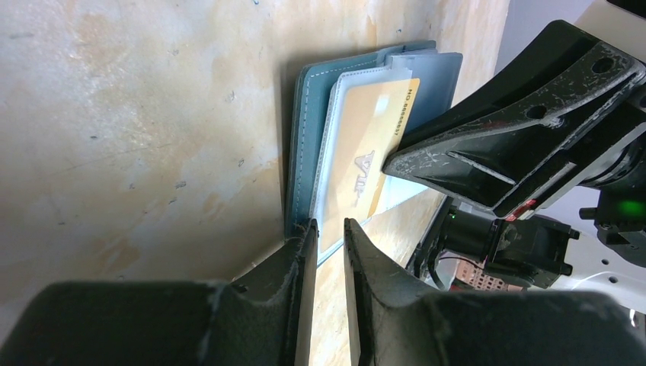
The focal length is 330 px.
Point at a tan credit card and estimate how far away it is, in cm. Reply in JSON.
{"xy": [378, 103], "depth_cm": 14.8}
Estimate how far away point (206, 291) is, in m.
0.04
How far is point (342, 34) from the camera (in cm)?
13.5
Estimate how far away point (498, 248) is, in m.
0.42
